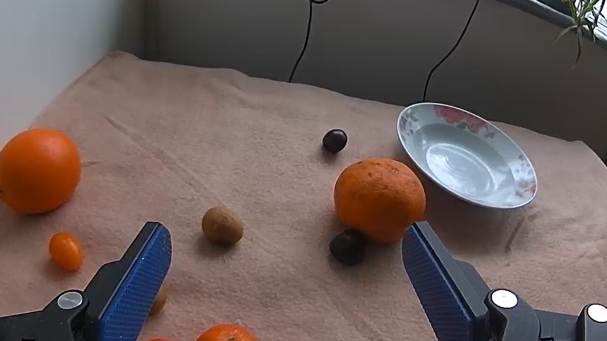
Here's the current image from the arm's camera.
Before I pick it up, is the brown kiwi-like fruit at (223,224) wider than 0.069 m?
no
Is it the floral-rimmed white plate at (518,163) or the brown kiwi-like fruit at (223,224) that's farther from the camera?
I think the floral-rimmed white plate.
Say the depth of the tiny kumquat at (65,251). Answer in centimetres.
Roughly 19.5 cm.
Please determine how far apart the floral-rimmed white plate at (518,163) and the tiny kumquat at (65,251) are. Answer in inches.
17.9 in or so.
